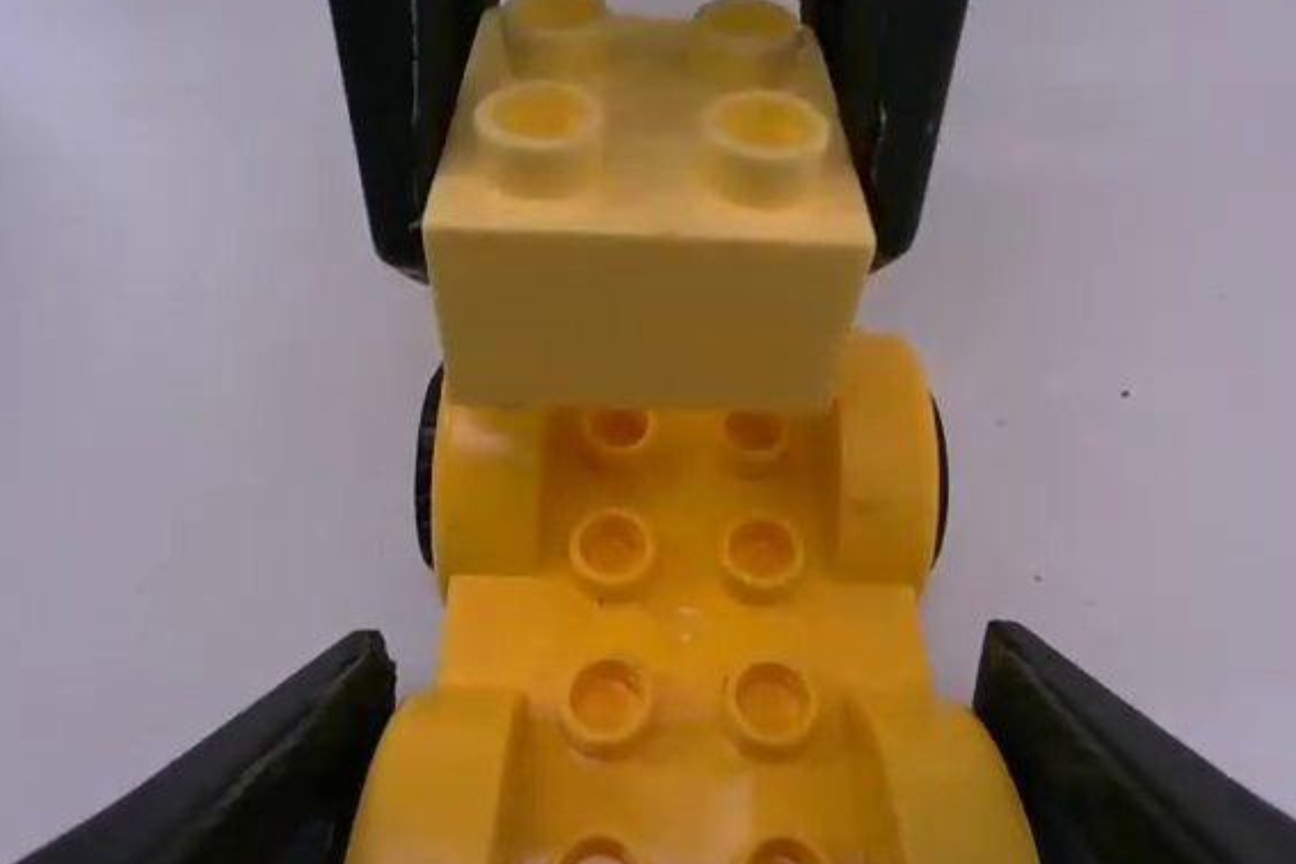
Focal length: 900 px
I'd like to know the width of the pale yellow block at pixel (645,316). Roughly is fine.

~34 mm

i need the depth for the pale yellow block at pixel (645,316)
Roughly is fine.

~75 mm

